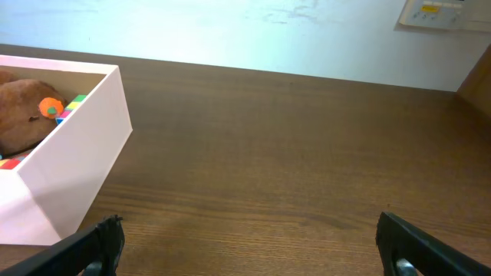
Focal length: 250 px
How far apart sideways are the gripper tips and the brown plush toy near (26, 126), and in what direction?
A: 10in left
B: 10in right
-> A
How far in front of the tool tip does the brown plush toy near (26, 126) sit along the gripper's axis, ignoring sideways offset?
A: 10in
B: 5in
C: 7in
-> C
